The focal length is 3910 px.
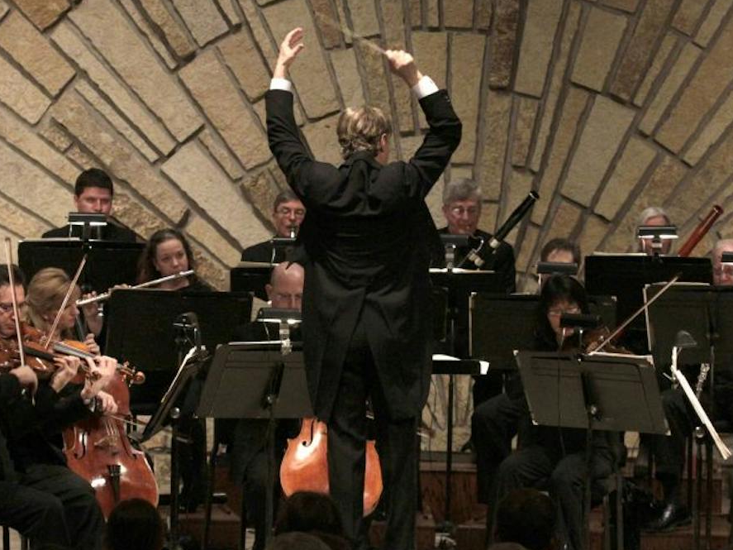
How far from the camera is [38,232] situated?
55.3ft

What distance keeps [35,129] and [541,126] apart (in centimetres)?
231

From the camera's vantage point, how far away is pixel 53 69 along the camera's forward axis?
16936 millimetres

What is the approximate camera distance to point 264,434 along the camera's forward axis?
1328 centimetres

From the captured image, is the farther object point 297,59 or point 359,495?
point 297,59

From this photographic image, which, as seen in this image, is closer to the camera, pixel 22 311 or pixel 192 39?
pixel 22 311

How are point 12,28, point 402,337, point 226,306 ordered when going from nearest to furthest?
point 402,337, point 226,306, point 12,28

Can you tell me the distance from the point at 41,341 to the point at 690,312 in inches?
89.2

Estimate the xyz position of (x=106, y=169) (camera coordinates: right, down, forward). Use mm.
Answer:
(-1135, -461, 17031)

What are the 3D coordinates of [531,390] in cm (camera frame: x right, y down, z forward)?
(50, 35, 1188)

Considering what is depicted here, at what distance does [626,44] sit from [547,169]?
2.23 ft

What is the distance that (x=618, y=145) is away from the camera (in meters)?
17.4

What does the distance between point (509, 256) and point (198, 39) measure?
7.30 ft

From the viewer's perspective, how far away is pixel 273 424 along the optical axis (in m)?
11.6

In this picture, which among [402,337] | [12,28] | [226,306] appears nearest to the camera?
[402,337]

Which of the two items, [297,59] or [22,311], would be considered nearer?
[22,311]

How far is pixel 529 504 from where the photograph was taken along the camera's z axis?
872 cm

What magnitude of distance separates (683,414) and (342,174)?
3.22 meters

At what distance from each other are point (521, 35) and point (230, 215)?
154cm

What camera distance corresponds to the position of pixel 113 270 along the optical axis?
45.6ft

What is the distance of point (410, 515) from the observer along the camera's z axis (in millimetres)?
10964

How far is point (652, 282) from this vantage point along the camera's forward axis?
1351 cm

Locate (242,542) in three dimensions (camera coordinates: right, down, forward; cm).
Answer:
(-41, 90, 1307)
